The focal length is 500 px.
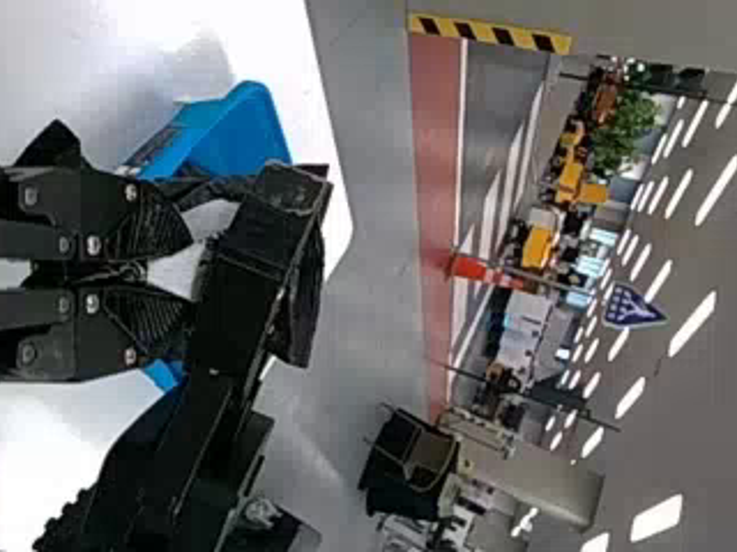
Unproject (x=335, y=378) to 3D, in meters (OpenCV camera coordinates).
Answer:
(-0.223, 0.672, 3.265)

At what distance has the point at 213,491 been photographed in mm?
191

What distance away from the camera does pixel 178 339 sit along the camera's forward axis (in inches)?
7.99

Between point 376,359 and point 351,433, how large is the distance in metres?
0.619

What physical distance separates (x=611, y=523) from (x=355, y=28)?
19.212ft

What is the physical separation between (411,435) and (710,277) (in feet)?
12.685

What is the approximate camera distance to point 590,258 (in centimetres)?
949.9

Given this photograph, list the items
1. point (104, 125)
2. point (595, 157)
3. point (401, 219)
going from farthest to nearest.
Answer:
point (595, 157), point (401, 219), point (104, 125)

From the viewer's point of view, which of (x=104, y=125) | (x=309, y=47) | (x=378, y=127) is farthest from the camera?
(x=378, y=127)

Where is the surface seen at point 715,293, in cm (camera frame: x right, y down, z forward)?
(362.5, 18.2, 533.4)

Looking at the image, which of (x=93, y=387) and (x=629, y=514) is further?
(x=629, y=514)

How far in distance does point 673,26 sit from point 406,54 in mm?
1240

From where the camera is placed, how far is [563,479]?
659.5 cm

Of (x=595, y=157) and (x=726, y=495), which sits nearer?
(x=726, y=495)

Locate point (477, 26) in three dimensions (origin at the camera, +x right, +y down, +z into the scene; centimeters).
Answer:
(51.3, -118.3, 236.0)

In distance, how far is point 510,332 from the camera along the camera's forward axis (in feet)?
28.116

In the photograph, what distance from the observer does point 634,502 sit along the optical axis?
17.341 ft

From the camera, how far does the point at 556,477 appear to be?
663.8cm

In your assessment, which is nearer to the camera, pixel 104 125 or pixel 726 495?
pixel 104 125

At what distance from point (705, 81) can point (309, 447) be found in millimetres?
8218

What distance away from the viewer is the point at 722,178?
6.451 m

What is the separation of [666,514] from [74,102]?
5570 mm

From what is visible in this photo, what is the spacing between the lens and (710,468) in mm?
4177
